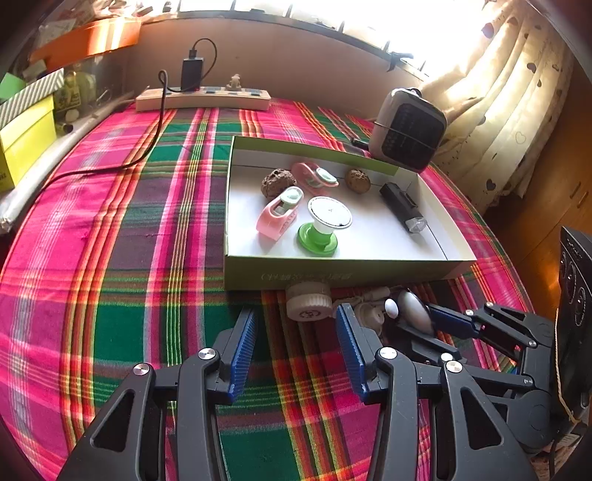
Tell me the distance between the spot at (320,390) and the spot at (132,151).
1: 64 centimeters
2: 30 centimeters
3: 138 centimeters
2: 30 centimeters

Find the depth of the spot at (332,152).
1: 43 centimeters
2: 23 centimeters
2: 23 centimeters

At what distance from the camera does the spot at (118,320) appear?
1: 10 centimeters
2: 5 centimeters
1: 10 centimeters

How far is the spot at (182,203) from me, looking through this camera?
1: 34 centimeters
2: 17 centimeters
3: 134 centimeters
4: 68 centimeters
2: 17 centimeters

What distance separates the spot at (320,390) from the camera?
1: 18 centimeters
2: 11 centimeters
2: 11 centimeters

